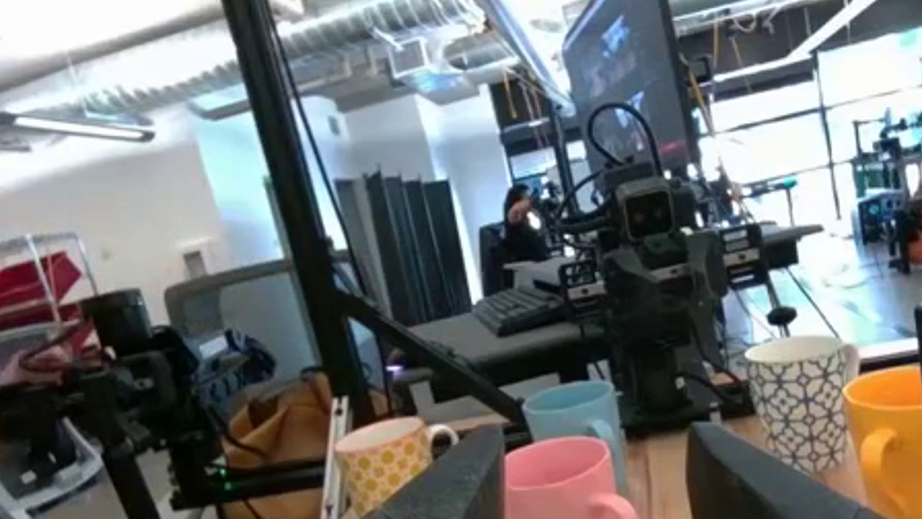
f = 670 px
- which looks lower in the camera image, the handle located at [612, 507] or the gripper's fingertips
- The handle located at [612, 507].
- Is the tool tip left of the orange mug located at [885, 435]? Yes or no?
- Yes.
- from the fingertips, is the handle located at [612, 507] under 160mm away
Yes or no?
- No.
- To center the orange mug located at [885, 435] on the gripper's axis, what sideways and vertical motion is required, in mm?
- Right by 213mm, then down by 159mm.
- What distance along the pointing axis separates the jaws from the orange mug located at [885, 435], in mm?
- 284mm.
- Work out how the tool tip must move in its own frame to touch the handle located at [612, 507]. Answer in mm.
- Right by 34mm, then down by 203mm, then forward by 268mm.
